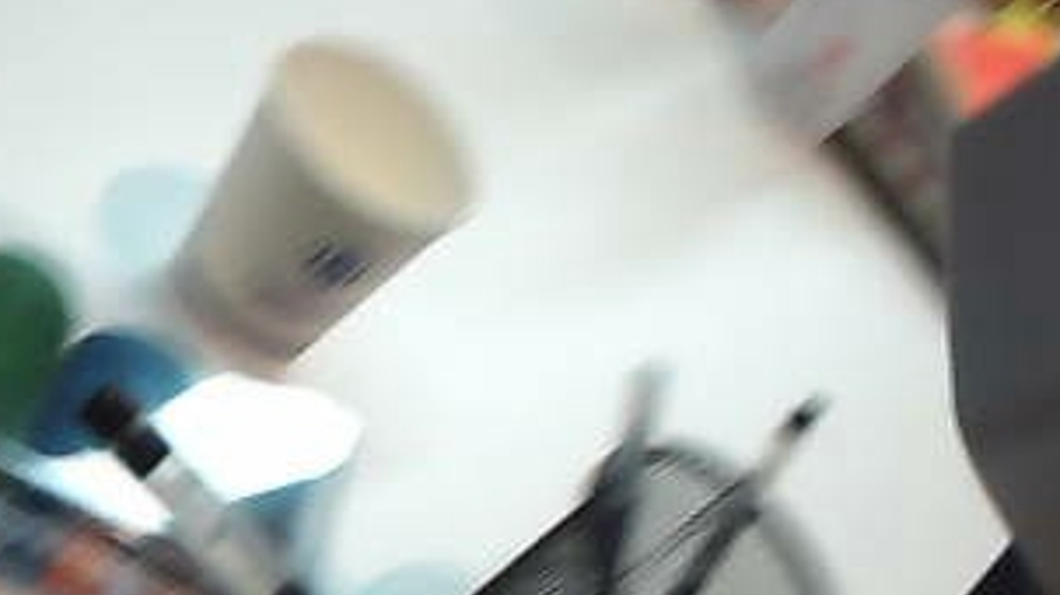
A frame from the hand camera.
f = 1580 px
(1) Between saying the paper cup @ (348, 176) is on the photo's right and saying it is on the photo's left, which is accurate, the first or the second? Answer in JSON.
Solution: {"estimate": "the second"}
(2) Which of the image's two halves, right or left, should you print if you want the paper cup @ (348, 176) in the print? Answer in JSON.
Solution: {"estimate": "left"}
